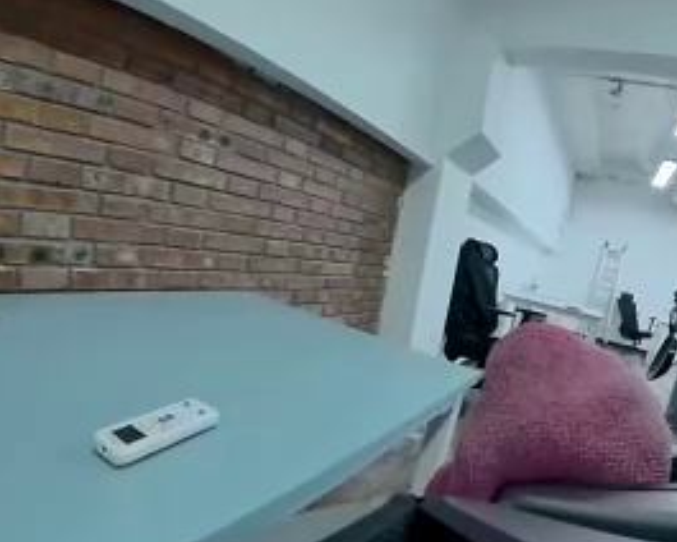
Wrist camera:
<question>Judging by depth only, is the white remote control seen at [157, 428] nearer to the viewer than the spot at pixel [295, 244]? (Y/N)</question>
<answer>Y.</answer>
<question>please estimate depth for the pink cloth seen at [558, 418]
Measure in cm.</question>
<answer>About 9.3 centimeters.</answer>
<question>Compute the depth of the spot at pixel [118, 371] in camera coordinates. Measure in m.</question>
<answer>About 0.506 meters.</answer>
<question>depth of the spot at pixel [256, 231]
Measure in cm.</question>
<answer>About 127.6 centimeters.</answer>
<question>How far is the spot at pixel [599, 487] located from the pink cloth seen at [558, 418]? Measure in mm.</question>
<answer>About 23 millimeters.</answer>
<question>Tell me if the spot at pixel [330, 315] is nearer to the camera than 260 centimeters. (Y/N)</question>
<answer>Y.</answer>
